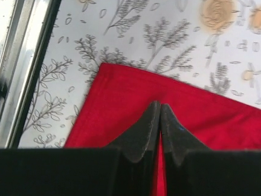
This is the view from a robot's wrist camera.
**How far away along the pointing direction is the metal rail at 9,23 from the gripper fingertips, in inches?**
Moving straight along its axis, the tool tip reaches the level of the metal rail at 9,23 after 1.8in.

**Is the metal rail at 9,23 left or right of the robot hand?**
Relative to the gripper, the metal rail at 9,23 is on the left.

